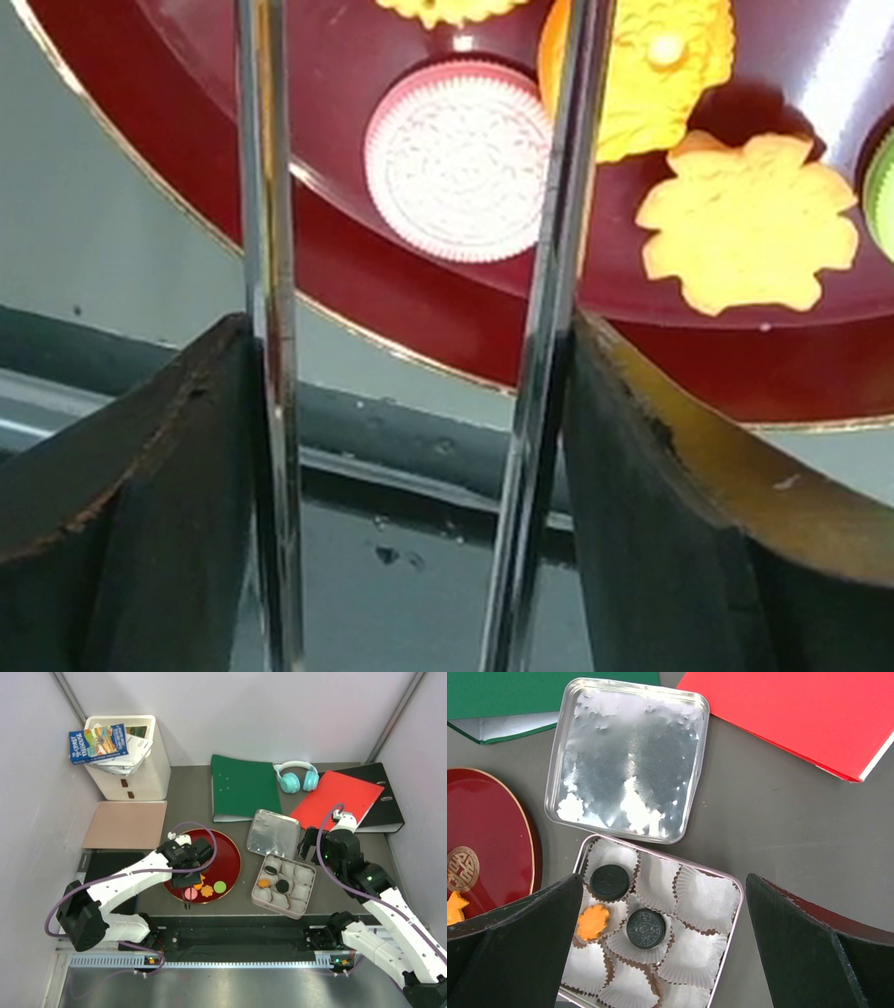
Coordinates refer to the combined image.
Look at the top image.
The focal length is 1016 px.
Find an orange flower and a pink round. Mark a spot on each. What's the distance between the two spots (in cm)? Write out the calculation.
Orange flower: pixel (747, 221), depth ≈ 20.5 cm
Pink round: pixel (460, 156), depth ≈ 21.3 cm
Offset across the image ≈ 5.9 cm
Depth offset = 21.3 − 20.5 = 0.8 cm
Total distance = √(offset across the image² + depth offset²) = √(5.9² + 0.8²) = 6.0 cm
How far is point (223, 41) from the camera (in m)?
0.213
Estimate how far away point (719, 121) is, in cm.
20.8
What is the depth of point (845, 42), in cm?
19.8
